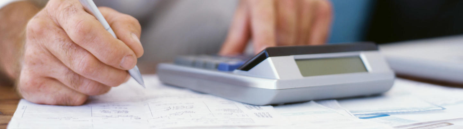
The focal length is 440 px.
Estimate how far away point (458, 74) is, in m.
0.443
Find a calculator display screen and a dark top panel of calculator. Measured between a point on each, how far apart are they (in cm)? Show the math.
Calculator display screen: pixel (330, 65), depth ~ 34.3 cm
Dark top panel of calculator: pixel (305, 50), depth ~ 34.1 cm
Difference across the image ~ 2.3 cm
Depth difference = 34.3 - 34.1 = 0.2 cm
Straight-line distance = sqrt(difference across the image**2 + depth difference**2) = sqrt(2.3**2 + 0.2**2) = 2.3 cm
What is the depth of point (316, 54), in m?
0.346
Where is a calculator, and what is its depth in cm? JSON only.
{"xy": [285, 74], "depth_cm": 31.2}
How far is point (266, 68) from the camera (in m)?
0.316
